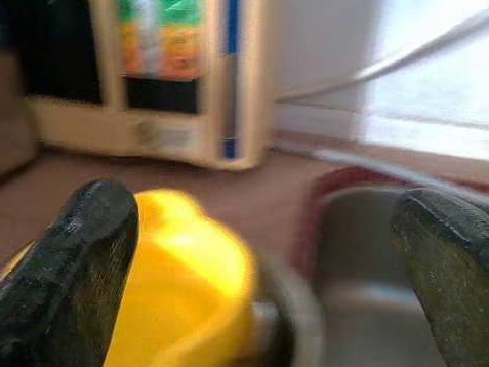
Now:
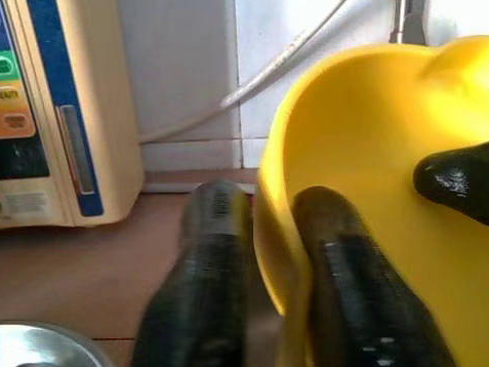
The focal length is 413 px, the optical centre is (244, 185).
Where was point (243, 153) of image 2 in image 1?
[362, 128]
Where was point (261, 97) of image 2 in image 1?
[394, 77]
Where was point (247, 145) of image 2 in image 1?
[368, 120]
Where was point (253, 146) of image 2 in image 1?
[373, 123]
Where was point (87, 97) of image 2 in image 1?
[250, 53]
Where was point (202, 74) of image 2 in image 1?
[341, 44]
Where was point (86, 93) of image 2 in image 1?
[250, 49]
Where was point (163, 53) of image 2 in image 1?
[308, 18]
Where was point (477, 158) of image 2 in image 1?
out of view
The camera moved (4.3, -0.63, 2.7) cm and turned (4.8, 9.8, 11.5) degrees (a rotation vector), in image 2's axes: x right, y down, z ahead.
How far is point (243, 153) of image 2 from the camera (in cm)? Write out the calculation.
Match in image 1: (362, 128)
Lens distortion: small
With the camera's turn undone = (362, 128) rotated by (-4.8, -9.8, -11.5) degrees = (278, 149)
Disparity in x = 278 − 243 = 35 px
Pixels from centre = 278 − 244 = 34 px
Depth = (focal length × move right − pixels from centre × move ahead) / disparity = (413 × 4.3 − 34 × 2.7) / 35 = (1775.9 − 91.8) / 35 = 1684.1 / 35 = 48.1 cm
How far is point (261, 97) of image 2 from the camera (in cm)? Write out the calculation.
Match in image 1: (394, 77)
Lens distortion: small
With the camera's turn undone = (394, 77) rotated by (-4.8, -9.8, -11.5) degrees = (297, 98)
Disparity in x = 297 − 261 = 36 px
Pixels from centre = 297 − 244 = 53 px
Depth = (focal length × move right − pixels from centre × move ahead) / disparity = (413 × 4.3 − 53 × 2.7) / 36 = (1775.9 − 143.1) / 36 = 1632.8 / 36 = 45.4 cm
